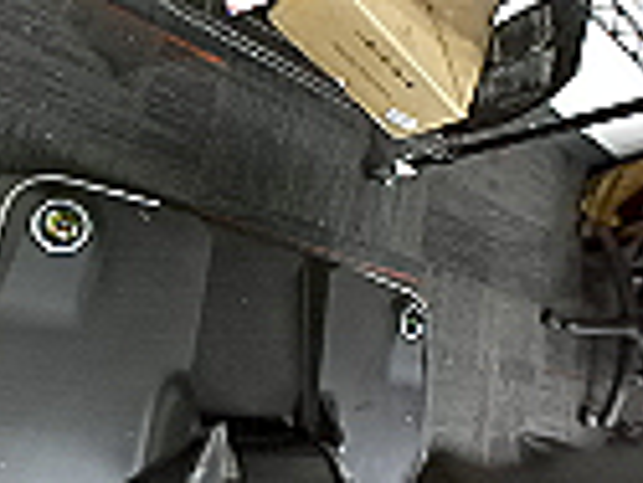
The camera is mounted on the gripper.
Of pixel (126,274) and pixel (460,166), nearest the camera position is pixel (126,274).
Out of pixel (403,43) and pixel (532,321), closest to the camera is pixel (403,43).
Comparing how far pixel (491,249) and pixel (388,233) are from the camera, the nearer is pixel (388,233).
